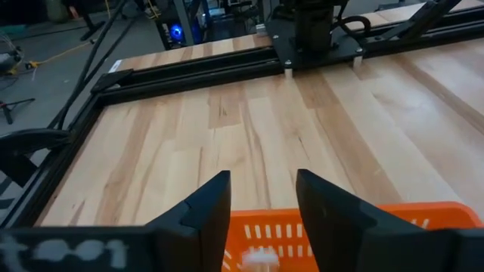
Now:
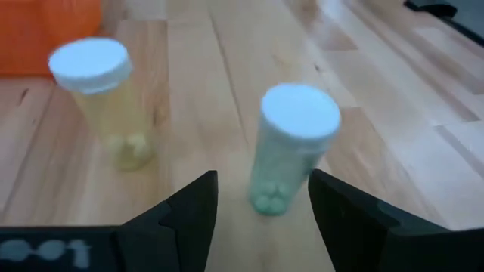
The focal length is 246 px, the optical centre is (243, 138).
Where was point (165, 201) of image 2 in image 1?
on the gripper
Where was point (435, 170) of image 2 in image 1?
out of view
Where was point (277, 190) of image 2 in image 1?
out of view
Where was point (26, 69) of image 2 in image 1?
out of view
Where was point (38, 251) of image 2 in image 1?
on the gripper
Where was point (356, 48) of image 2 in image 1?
out of view
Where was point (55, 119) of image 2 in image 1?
out of view
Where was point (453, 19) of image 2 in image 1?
out of view
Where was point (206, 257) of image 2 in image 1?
on the gripper
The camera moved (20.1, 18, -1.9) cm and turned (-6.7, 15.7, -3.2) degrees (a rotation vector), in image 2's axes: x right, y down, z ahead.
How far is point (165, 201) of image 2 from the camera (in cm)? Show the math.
Same point in image 1: it moves with the camera, so can't triangulate
Estimated depth ≈ 7.5 cm
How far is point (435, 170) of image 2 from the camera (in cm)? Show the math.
Same point in image 1: out of view, so can't triangulate
Estimated depth ≈ 14.7 cm
